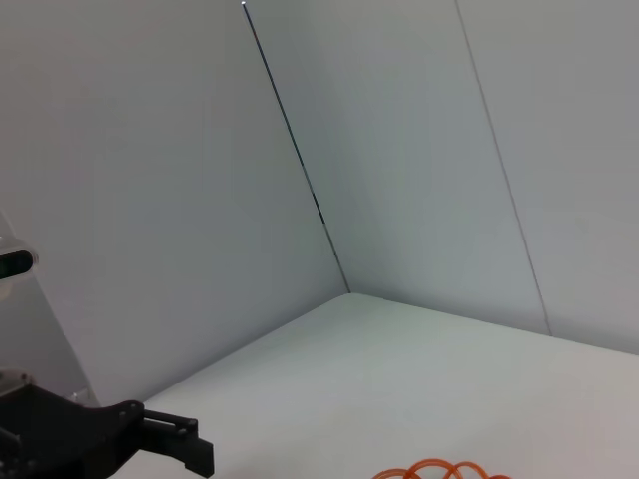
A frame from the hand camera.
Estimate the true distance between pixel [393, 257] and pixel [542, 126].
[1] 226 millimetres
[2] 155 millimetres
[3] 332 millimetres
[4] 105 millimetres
[3]
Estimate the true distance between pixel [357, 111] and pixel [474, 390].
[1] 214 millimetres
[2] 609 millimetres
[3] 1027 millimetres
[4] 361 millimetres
[4]
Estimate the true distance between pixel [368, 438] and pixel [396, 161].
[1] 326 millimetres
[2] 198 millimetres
[1]
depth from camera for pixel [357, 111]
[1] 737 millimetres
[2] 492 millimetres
[1]
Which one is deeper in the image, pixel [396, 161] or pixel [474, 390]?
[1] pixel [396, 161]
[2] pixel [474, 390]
[1]
